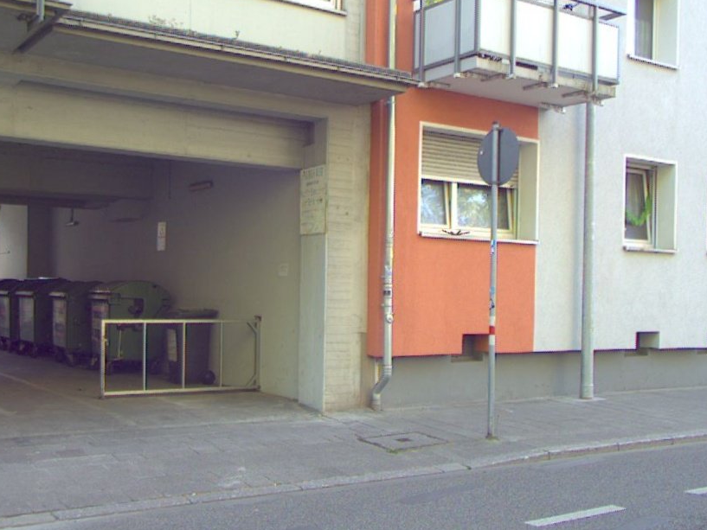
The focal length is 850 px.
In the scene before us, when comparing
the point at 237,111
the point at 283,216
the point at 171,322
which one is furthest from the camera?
the point at 171,322

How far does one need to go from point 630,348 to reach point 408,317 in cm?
471

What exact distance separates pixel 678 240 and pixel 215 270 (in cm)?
730

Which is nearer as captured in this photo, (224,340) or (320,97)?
(320,97)

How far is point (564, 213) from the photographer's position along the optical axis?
496 inches

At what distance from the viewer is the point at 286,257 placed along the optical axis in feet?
36.0

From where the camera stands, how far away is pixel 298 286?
10487 mm

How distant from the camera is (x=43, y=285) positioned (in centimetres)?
1541

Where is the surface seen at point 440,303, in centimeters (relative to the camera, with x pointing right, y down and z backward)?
(106, 47, -1109)

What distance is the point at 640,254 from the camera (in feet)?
44.7

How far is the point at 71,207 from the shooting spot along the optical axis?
678 inches

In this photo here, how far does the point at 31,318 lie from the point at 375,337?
7.97m

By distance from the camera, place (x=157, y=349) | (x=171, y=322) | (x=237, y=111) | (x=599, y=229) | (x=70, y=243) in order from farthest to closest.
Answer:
(x=70, y=243), (x=157, y=349), (x=599, y=229), (x=171, y=322), (x=237, y=111)

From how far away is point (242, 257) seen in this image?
1182 cm

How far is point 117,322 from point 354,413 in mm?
4756

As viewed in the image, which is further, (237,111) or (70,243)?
(70,243)

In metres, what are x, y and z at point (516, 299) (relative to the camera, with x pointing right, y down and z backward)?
(2.14, 0.45, -11.97)

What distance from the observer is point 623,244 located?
13371 millimetres

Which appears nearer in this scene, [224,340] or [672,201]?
[224,340]

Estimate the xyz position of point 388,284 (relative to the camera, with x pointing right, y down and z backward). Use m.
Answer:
(0.39, 0.22, -10.53)

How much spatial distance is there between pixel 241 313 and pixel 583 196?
16.4ft

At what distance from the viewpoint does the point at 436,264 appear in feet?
36.2

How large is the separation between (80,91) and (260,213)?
10.8ft
